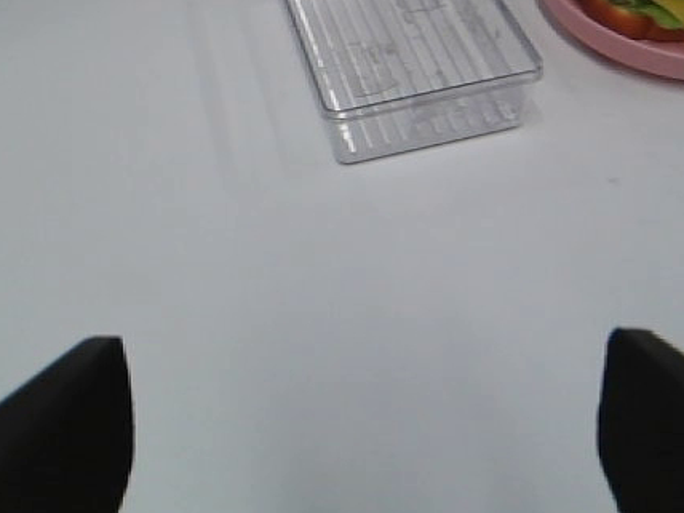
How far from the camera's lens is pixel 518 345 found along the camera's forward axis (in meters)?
0.397

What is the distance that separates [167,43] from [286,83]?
96 mm

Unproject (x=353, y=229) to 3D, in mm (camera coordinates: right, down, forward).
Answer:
(7, -15, 443)

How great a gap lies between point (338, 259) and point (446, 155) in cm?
9.9

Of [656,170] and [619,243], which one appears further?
[656,170]

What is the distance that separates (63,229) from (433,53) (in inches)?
10.32

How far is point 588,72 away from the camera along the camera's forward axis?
509 millimetres

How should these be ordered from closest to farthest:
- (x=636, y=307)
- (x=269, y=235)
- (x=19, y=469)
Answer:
(x=19, y=469) < (x=636, y=307) < (x=269, y=235)

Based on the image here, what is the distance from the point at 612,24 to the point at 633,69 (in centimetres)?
3.5

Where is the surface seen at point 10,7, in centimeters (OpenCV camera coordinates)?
(-24.1, -18.1, 56.9)

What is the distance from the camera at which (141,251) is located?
0.439 m

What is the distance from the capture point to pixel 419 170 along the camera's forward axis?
1.529 ft

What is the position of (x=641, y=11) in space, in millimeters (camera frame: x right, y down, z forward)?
(196, -160, 501)

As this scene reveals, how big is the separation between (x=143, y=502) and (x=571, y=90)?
13.65 inches

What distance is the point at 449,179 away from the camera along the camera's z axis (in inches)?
18.16

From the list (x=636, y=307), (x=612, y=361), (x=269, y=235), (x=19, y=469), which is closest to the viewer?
(x=19, y=469)

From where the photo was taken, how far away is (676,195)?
447 mm

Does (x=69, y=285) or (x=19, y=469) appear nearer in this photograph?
(x=19, y=469)

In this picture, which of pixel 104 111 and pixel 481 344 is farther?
pixel 104 111

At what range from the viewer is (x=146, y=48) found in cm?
53.8

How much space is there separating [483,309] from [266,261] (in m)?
0.119

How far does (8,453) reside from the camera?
87 mm

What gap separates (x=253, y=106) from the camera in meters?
0.502
